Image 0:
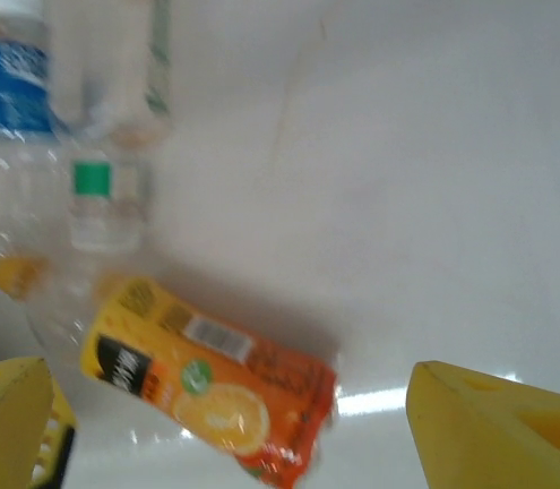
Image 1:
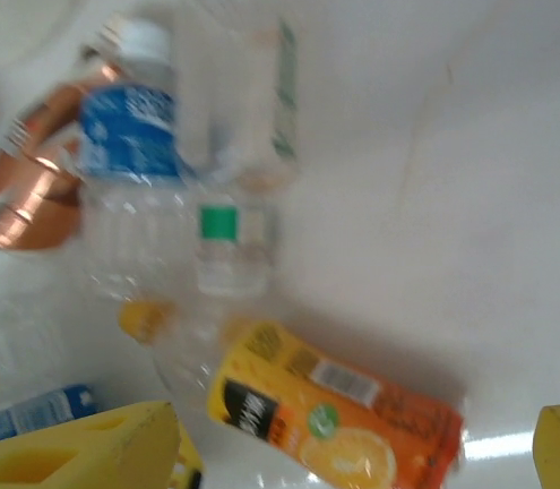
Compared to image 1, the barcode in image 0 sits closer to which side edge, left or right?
left
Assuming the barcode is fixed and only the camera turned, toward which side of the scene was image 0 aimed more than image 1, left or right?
right
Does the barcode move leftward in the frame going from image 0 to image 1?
no
